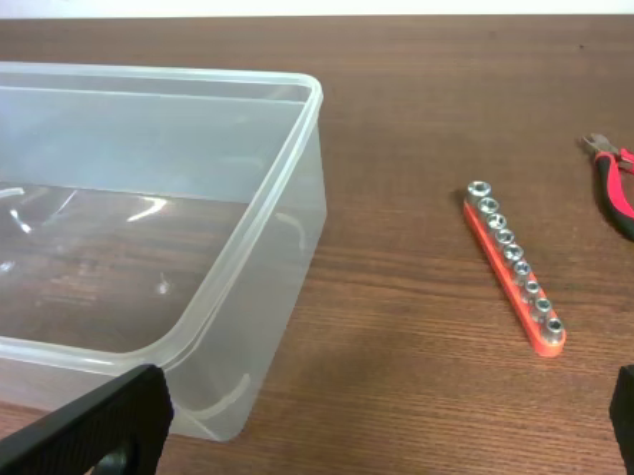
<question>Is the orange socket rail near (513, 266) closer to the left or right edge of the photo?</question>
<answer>right</answer>
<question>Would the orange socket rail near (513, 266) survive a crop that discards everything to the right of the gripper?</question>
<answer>no</answer>
